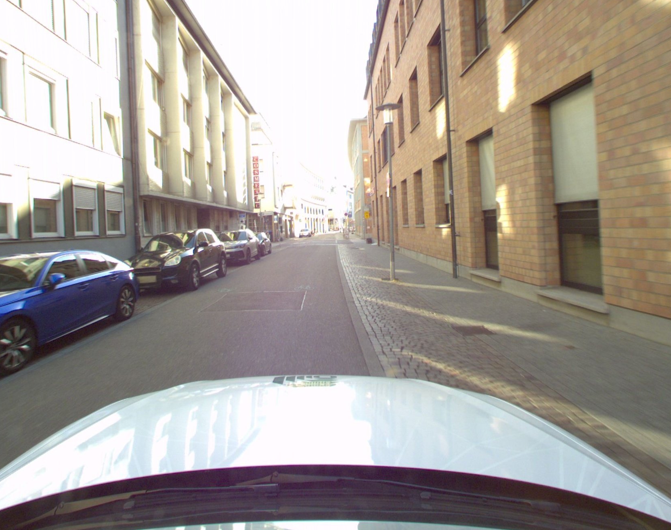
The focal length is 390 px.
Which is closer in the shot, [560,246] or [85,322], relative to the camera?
[85,322]

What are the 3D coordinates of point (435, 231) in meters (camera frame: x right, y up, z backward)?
(3.22, 1.12, -13.32)

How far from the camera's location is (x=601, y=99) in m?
5.39

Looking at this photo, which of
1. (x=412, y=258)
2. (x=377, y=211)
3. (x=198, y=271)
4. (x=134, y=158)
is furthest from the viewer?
(x=377, y=211)

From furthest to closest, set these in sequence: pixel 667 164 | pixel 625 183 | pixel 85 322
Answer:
pixel 85 322, pixel 625 183, pixel 667 164

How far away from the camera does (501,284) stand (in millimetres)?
8730

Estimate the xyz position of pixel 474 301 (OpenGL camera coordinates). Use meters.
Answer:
(2.61, -0.66, -7.88)

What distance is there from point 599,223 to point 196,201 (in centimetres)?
1736

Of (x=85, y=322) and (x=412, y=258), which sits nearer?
(x=85, y=322)

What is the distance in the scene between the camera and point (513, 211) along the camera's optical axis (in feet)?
26.1

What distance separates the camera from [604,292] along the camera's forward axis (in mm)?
5758

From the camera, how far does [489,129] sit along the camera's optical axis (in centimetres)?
884

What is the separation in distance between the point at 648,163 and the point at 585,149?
1.54 metres

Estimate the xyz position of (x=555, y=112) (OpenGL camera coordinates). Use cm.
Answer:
(368, 258, -679)

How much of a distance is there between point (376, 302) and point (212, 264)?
6.30 metres

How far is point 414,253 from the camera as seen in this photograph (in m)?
16.8

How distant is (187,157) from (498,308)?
17648 millimetres

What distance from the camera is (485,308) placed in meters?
7.21

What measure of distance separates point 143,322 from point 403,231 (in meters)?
14.2

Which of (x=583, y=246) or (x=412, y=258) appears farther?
(x=412, y=258)

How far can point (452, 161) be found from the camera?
10925 mm

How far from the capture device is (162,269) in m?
9.59

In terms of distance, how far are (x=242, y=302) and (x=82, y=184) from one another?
6.55 m
